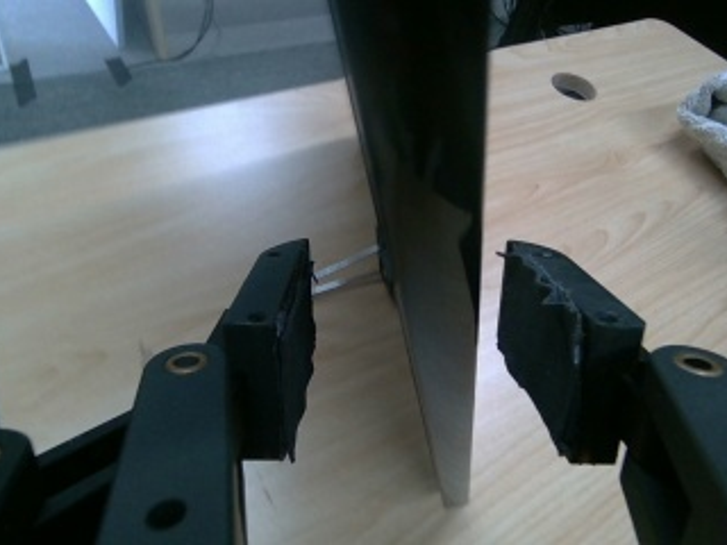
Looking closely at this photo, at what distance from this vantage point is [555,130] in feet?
1.530

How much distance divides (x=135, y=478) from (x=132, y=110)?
1513 millimetres

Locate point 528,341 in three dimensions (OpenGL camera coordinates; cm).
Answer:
(3.1, -1.3, -9.3)

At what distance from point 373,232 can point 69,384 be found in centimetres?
21.1

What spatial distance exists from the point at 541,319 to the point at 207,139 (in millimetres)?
360

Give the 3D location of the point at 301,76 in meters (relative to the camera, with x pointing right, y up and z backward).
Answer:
(-0.200, 0.627, -1.569)

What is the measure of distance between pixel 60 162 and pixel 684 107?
52.6cm

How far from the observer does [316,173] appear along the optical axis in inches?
15.18

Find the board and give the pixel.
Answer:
[423,171]

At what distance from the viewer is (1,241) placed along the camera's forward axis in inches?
12.13

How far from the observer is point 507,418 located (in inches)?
11.36

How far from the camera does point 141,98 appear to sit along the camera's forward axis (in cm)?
138.8

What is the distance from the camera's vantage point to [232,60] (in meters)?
1.561

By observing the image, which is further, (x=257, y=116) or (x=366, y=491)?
(x=257, y=116)

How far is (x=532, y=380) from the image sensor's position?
0.298ft

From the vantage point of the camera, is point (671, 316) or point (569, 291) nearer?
point (569, 291)

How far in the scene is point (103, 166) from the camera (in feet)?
1.173

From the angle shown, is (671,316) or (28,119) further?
(28,119)
